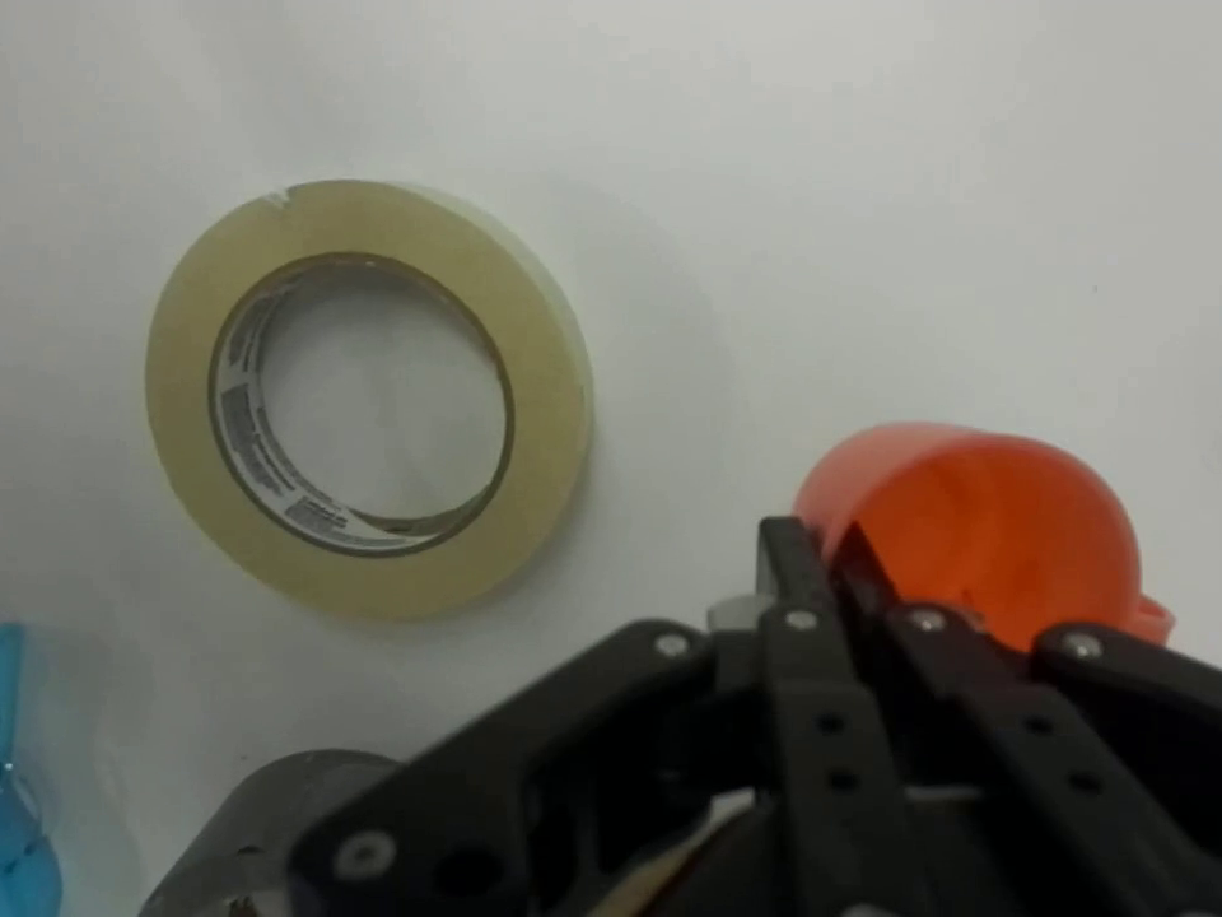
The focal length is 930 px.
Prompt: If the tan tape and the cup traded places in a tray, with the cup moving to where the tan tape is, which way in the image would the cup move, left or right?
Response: Left

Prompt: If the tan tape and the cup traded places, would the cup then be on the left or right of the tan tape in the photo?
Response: Left

